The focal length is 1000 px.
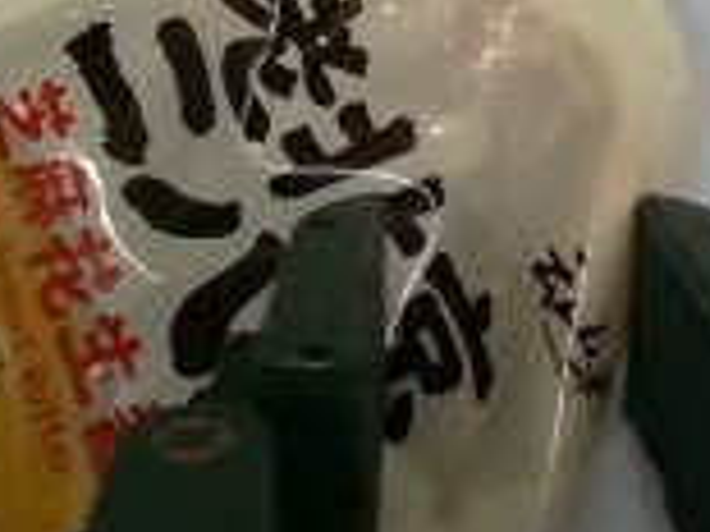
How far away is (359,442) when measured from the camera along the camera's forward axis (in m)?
0.07

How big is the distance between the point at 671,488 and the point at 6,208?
73mm

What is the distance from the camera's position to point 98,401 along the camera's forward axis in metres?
0.10

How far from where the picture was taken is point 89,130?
0.11 m

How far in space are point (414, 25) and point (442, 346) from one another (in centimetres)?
3.8

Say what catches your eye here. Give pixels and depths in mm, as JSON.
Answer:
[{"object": "cream spout pouch", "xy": [25, 286], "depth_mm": 106}]

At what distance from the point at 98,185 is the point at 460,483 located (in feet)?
0.17

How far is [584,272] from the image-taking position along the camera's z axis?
0.293ft

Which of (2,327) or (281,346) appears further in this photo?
(2,327)

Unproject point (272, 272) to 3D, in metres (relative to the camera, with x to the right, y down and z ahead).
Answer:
(-0.009, 0.001, 0.109)

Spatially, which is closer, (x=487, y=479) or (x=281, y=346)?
(x=281, y=346)

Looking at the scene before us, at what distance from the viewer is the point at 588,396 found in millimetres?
99

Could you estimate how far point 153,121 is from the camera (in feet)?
0.37

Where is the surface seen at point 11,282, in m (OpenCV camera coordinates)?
(-0.036, 0.002, 0.106)

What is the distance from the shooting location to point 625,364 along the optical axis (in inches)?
3.68

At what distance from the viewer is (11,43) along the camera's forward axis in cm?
12.1

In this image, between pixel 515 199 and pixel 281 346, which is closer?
pixel 281 346

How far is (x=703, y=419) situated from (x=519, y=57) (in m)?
0.05
